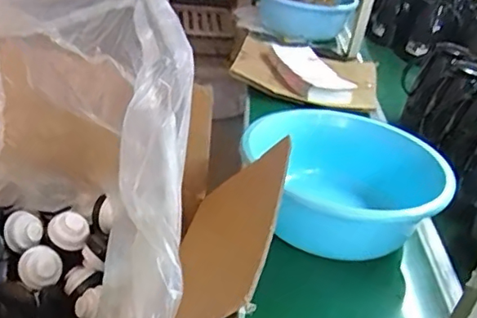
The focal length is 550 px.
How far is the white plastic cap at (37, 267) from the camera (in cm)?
90.9
